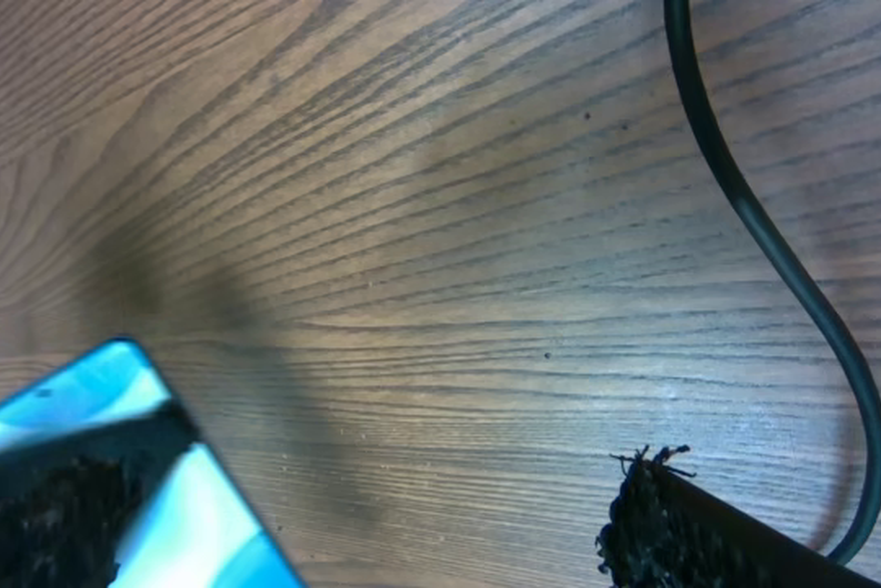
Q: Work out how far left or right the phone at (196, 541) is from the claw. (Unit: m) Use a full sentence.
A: Laterally, the phone at (196, 541) lies away from the gripper tips by 0.071 m to the left.
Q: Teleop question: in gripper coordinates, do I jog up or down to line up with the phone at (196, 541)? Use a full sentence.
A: To aim directly at the phone at (196, 541), the end effector must shift, in its own frame, down.
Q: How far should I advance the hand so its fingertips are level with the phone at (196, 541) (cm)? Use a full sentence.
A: Along the gripper's pointing direction, the phone at (196, 541) lies ahead of the fingertips by 7.7 cm.
